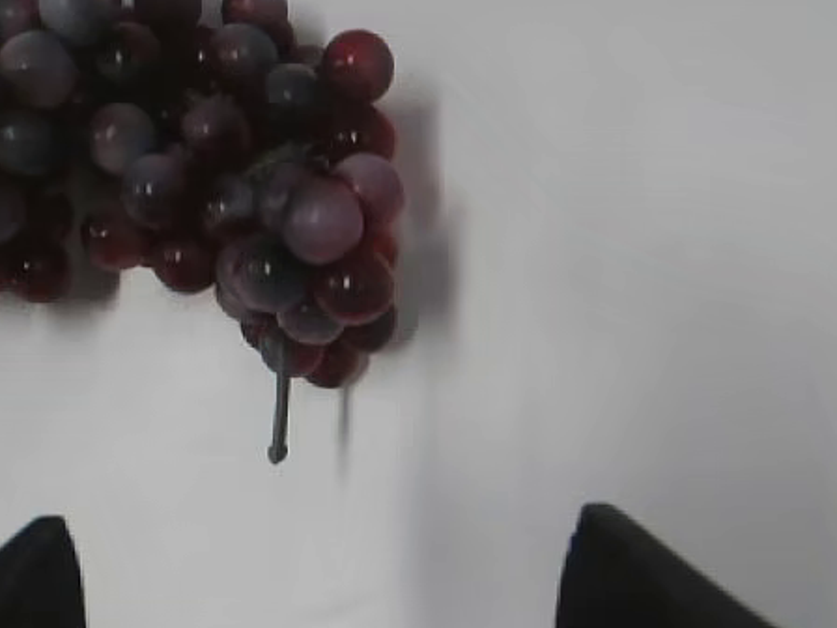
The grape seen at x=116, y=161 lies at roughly 229 mm from the camera.
